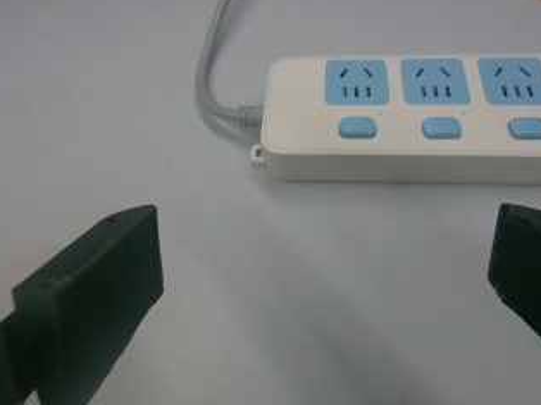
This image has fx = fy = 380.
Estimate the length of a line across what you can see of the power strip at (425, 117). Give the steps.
Real size ≈ 7.1 cm
Endpoints: (425, 57), (425, 181)
Apparent size = 181 − 57 = 124 px
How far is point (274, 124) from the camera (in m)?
0.197
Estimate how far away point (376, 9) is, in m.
0.280
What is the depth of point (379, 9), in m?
0.280
